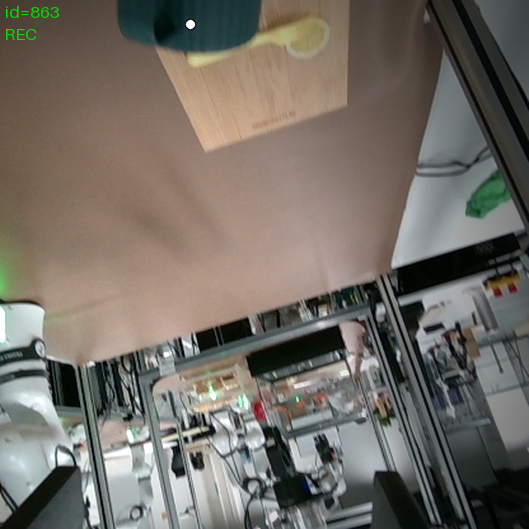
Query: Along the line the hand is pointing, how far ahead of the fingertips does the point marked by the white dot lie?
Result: approx. 0.099 metres
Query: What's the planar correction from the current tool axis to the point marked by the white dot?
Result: left 0.025 metres, up 0.198 metres
